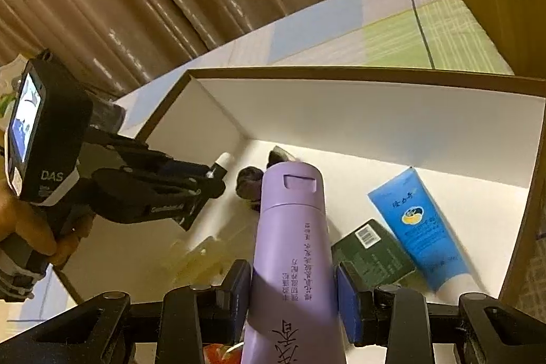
Question: With the gripper opened to 6 centimeters, will the blue tube fit between the fingers?
A: No
B: Yes
Answer: B

Question: what depth is the blue tube at
A: 53.0 centimeters
B: 31.2 centimeters
Answer: B

